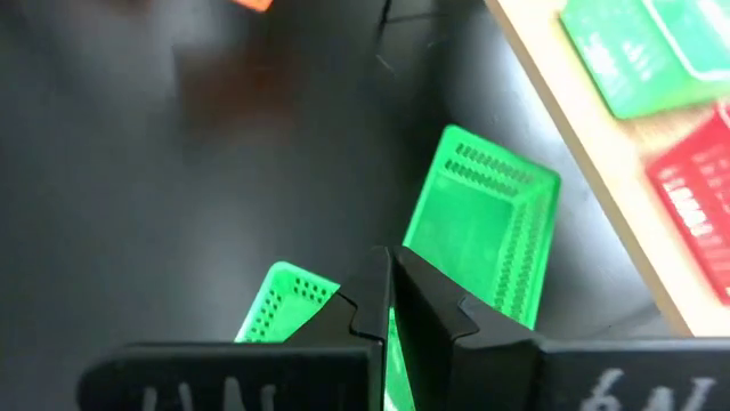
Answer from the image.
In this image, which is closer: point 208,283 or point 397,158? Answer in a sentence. That's point 208,283.
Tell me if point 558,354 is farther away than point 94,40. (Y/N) N
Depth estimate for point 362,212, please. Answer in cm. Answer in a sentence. I'd say 34 cm.
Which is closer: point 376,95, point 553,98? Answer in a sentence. That would be point 553,98.
